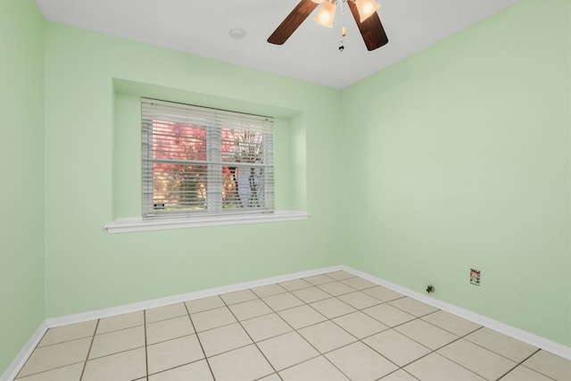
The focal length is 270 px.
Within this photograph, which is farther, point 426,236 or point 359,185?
point 359,185

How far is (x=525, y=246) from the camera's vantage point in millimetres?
2045

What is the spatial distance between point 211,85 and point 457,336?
3285 mm

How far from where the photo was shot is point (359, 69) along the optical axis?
3211 mm

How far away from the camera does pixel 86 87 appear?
238 centimetres

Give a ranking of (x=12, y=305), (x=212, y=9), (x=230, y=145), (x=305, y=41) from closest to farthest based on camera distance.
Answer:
1. (x=12, y=305)
2. (x=212, y=9)
3. (x=305, y=41)
4. (x=230, y=145)

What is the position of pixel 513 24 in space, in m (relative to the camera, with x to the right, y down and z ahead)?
(1.80, -1.31, 2.09)

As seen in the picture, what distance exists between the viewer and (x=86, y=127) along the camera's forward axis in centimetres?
238

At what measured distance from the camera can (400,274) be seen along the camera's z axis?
3.02 m

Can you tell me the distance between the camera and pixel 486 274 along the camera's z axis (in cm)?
227

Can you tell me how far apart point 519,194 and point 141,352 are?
10.1 feet

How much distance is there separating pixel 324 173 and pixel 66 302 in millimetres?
3078

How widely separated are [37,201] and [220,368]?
190 centimetres

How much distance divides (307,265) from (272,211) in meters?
0.87

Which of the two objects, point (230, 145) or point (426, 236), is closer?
point (426, 236)

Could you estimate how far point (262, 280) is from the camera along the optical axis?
3.25 m

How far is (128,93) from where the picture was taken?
286 centimetres

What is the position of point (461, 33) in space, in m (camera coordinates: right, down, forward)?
(1.61, -1.43, 2.42)

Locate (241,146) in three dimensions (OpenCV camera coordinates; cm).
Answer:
(-59, -59, 357)

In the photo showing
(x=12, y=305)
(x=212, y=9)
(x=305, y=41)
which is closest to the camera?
(x=12, y=305)

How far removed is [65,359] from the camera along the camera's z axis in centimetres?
183

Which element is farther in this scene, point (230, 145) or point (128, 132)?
point (230, 145)

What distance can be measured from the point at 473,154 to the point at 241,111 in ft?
8.59
